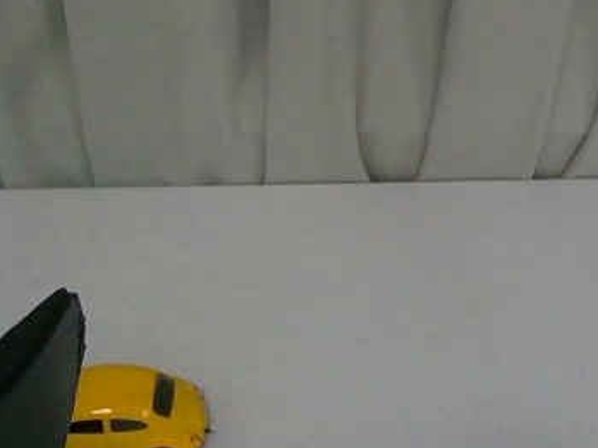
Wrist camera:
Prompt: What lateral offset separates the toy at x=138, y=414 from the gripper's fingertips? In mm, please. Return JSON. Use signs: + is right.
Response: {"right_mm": -77}

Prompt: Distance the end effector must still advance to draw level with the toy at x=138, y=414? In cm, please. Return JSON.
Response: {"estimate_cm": 15.4}

